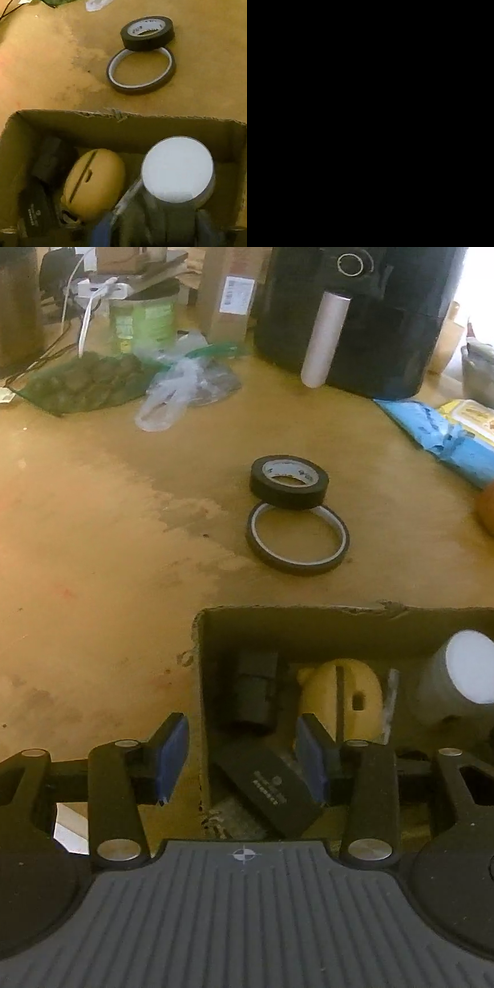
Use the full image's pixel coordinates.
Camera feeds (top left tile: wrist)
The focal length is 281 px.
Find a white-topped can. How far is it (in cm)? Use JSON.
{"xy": [177, 175], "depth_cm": 20.0}
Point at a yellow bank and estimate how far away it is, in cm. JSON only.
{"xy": [94, 184], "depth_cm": 23.9}
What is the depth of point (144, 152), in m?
0.277
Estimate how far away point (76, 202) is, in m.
0.238
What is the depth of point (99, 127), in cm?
25.3
